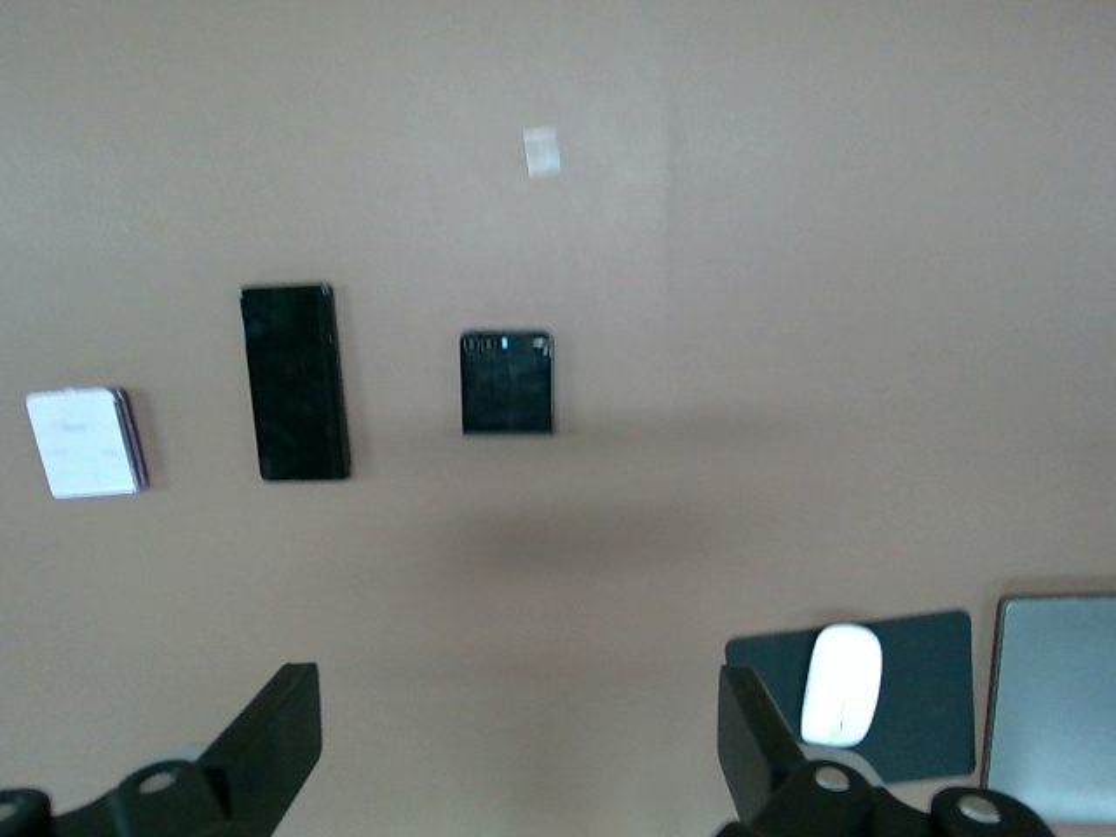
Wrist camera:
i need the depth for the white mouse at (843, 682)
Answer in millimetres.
563 millimetres
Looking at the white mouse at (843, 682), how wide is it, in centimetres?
6.2 centimetres
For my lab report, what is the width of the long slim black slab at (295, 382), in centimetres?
7.6 centimetres
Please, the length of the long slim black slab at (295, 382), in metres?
0.157 metres
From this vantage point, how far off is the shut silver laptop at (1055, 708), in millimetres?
565 millimetres
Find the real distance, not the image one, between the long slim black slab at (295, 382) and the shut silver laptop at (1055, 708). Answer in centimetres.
68.6 centimetres
